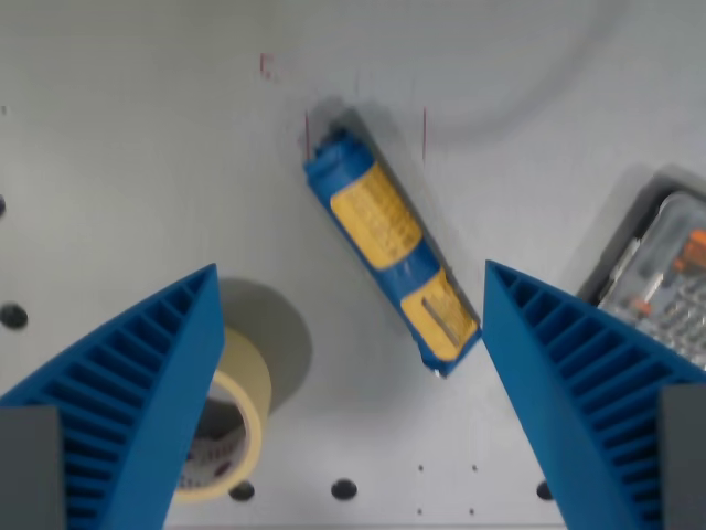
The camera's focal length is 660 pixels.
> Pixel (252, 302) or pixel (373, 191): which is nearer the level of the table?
pixel (252, 302)
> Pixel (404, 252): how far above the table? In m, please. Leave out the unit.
0.029
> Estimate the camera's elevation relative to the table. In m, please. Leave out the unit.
0.367
